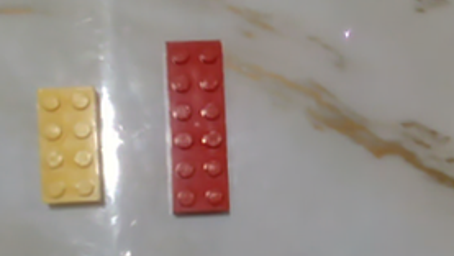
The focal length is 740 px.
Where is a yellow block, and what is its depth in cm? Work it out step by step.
Position in the image: (68, 115)
Opposite edges: (65, 87), (72, 202)
Size in pixels = sqrt((72 - 65)^2 + (202 - 87)^2) = 115 px
Physical size ≈ 3.2 cm
Distance from the camera = focal length * physical size / size in pixels = 740 * 3.2 / 115 = 20.6 cm
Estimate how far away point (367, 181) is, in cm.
21.7
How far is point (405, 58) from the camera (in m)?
0.22
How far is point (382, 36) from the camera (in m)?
0.22
